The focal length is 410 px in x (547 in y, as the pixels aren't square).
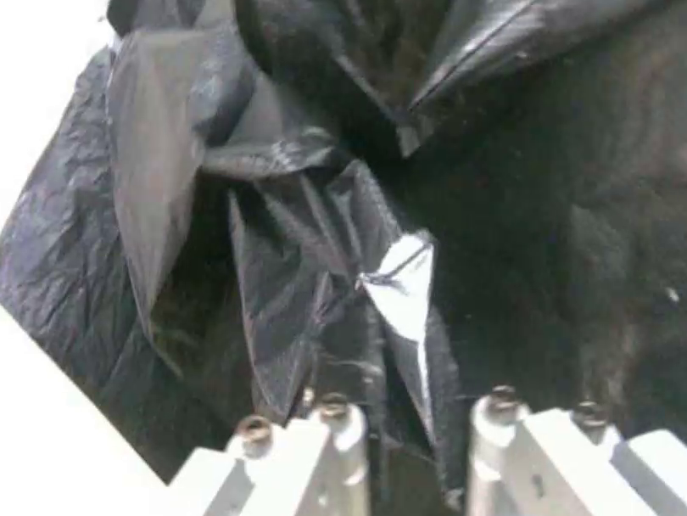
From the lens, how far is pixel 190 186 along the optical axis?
0.105 meters

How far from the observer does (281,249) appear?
0.104 meters

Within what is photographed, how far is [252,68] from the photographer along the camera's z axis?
0.361 ft

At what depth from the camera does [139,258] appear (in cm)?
11.9

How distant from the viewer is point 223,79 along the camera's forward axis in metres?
0.107

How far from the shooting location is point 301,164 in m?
0.097

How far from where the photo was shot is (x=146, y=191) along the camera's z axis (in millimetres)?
115

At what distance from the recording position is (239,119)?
0.107 m

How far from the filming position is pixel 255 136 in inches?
4.04
